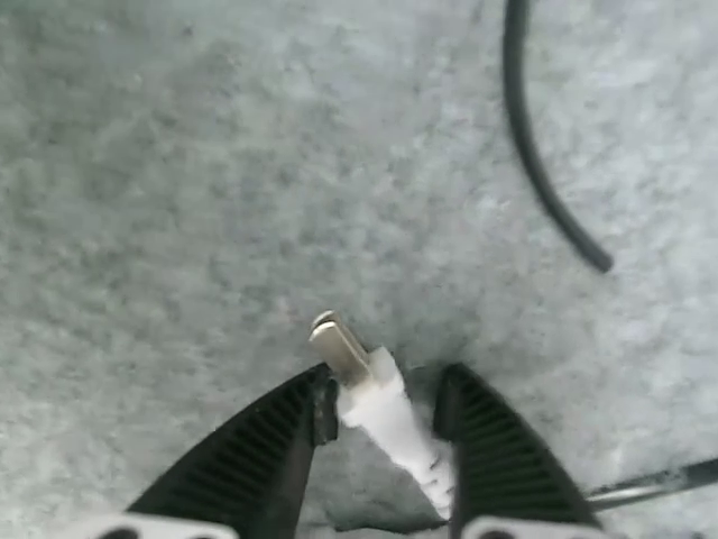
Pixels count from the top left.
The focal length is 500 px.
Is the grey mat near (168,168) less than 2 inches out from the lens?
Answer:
No
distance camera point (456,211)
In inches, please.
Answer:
I'd estimate 4.3 inches.
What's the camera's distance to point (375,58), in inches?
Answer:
3.8 inches, roughly.
